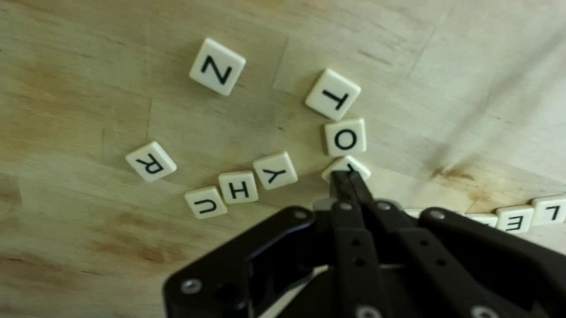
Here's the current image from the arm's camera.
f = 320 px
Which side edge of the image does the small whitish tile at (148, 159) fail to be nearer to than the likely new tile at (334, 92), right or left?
right
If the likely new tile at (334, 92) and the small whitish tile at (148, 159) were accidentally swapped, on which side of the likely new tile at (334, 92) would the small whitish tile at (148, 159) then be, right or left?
right
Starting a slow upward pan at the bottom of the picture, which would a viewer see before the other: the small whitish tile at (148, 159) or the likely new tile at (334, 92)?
the small whitish tile
